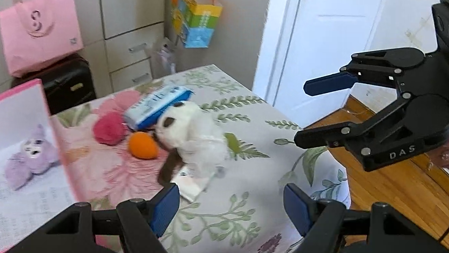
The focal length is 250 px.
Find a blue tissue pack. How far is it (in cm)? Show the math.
Location: (157, 104)
Edges: (128, 126), (182, 86)
Apparent size = √((182 − 128)² + (126 − 86)²) = 67 px
Real size ≈ 11.7 cm
Depth = focal length × real size ÷ apparent size = 250 × 11.7 ÷ 67 = 43.7 cm
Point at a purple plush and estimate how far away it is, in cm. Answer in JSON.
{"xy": [31, 157], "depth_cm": 30.1}
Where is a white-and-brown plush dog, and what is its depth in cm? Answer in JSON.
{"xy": [191, 136], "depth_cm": 34.2}
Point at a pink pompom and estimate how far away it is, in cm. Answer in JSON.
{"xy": [109, 130], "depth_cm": 37.9}
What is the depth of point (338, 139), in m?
0.181
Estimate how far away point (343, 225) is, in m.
0.086
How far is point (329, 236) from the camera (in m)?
0.074
